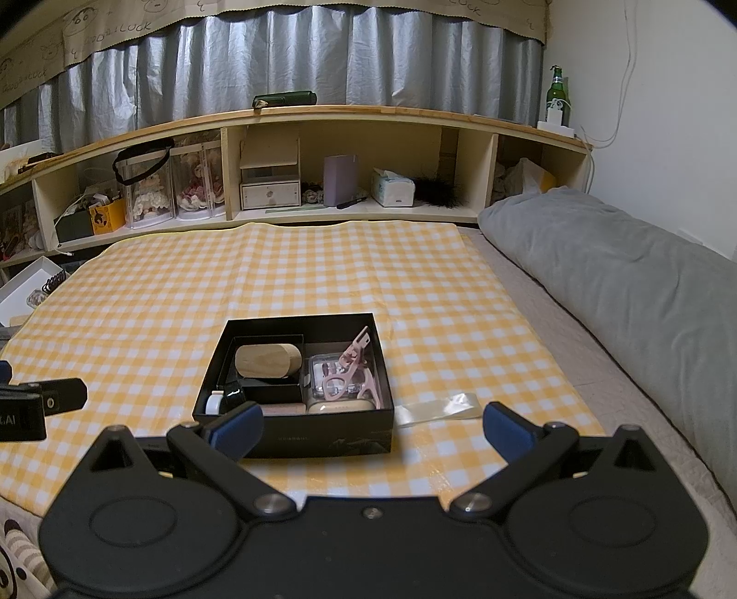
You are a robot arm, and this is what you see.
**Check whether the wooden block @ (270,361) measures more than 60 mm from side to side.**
no

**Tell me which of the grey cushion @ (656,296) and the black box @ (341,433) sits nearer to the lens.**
black box

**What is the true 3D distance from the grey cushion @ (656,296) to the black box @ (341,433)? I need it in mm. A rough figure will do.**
534

